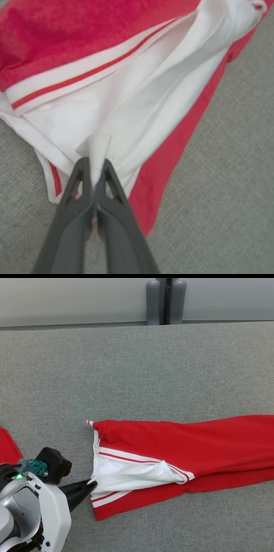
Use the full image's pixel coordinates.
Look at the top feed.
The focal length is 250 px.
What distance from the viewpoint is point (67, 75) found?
0.152 meters

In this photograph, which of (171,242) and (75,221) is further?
(171,242)

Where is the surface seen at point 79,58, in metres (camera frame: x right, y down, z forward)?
(-0.036, -0.049, 0.158)

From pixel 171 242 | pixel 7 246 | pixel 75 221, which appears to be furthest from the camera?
pixel 171 242

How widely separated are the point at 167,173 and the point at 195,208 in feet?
0.095

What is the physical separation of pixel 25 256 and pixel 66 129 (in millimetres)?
73

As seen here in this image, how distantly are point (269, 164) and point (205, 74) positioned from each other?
0.312ft

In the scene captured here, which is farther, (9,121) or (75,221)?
(9,121)

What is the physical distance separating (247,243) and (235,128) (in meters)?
0.079

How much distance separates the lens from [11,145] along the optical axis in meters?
0.142

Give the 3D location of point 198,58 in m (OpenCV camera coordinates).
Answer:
(0.031, -0.040, 0.136)

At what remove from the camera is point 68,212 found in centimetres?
7.4

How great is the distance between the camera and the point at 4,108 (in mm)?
142

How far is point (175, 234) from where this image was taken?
0.157 meters

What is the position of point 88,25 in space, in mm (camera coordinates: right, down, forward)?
(-31, -70, 159)

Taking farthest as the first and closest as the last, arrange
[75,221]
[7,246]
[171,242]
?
1. [171,242]
2. [7,246]
3. [75,221]

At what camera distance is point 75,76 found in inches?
6.06

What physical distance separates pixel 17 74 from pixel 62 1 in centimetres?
5.0

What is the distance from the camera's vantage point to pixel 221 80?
0.660 feet

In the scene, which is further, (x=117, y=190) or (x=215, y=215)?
(x=215, y=215)

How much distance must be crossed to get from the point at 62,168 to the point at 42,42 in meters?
0.077

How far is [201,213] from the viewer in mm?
167

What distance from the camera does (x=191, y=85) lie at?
0.463 ft
